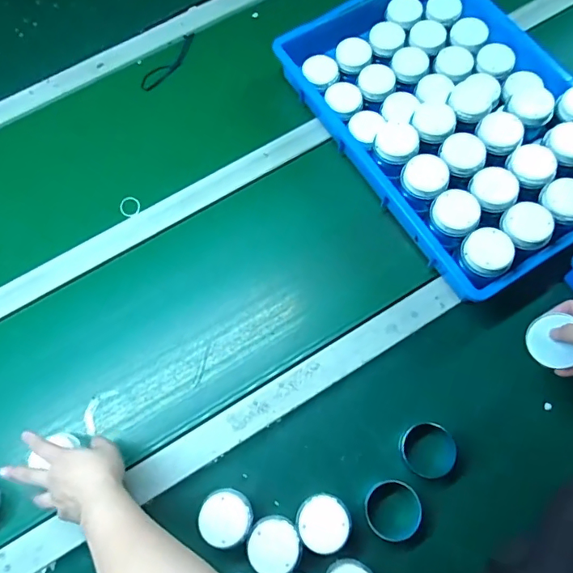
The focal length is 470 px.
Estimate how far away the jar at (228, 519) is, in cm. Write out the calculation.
Edges: (225, 488), (225, 549)
Real size ≈ 7.9 cm
Size in the image = 549 − 488 = 61 px
Distance from the camera = focal length × real size ÷ size in the image = 470 × 7.9 ÷ 61 = 60.9 cm
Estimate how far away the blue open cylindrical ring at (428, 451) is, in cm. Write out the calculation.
Edges: (400, 451), (457, 451)
Real size ≈ 7.8 cm
Size in the image = 457 − 400 = 57 px
Distance from the camera = focal length × real size ÷ size in the image = 470 × 7.8 ÷ 57 = 64.3 cm
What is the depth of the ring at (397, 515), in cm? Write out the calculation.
Edges: (394, 479), (394, 543)
Real size ≈ 8.3 cm
Size in the image = 543 − 479 = 64 px
Distance from the camera = focal length × real size ÷ size in the image = 470 × 8.3 ÷ 64 = 61.0 cm
